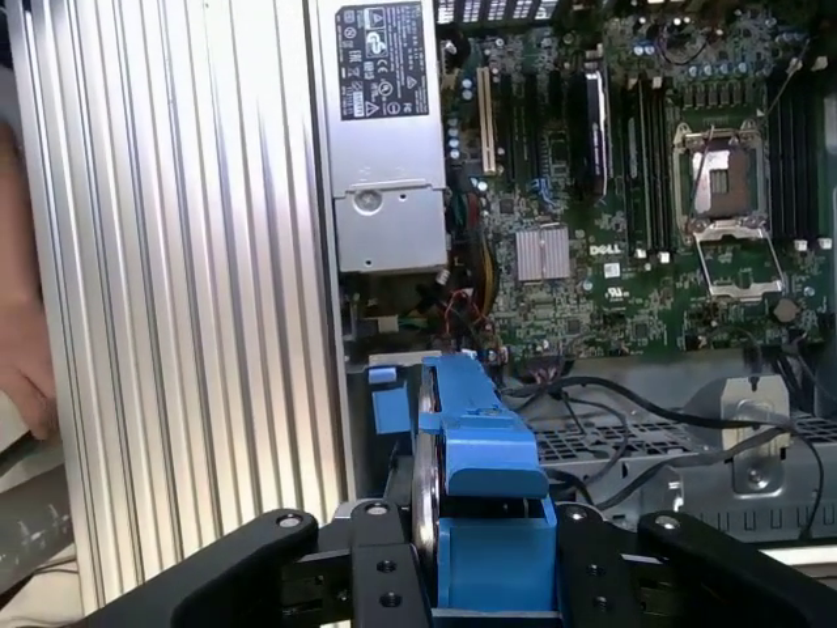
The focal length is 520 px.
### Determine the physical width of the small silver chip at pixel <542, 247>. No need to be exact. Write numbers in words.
four centimetres

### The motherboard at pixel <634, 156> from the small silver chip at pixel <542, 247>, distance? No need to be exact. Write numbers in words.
eleven centimetres

